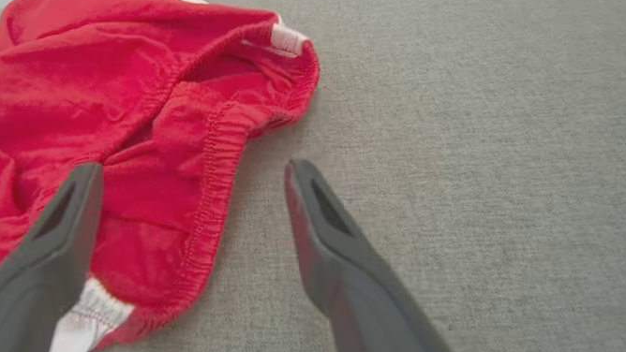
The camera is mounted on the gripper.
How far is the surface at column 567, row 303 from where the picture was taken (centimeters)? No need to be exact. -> 17 centimeters.
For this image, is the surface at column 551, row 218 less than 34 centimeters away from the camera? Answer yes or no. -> Yes.
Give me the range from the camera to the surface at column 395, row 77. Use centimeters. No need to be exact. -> 27 centimeters.
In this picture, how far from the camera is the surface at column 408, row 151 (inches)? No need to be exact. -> 9 inches.
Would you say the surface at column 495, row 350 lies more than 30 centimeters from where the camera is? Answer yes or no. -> No.
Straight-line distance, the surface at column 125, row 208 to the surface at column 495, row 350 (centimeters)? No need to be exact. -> 15 centimeters.
